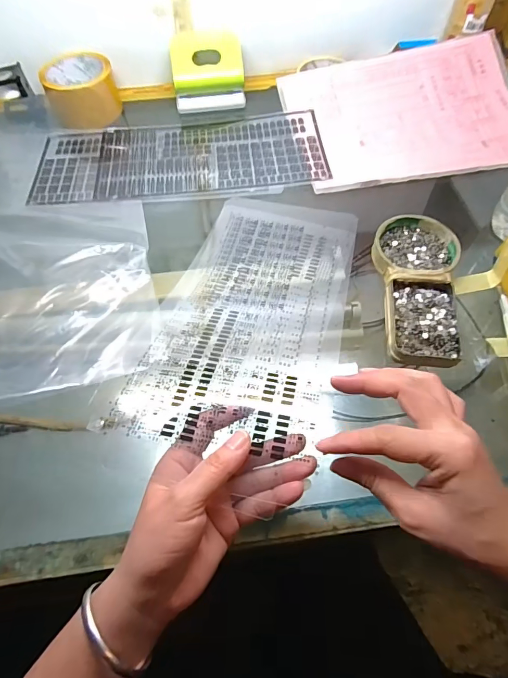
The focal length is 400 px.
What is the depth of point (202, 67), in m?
0.535
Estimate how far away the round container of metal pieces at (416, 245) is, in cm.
41.1
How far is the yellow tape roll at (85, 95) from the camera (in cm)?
54.8
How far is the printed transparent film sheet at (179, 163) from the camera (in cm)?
51.7
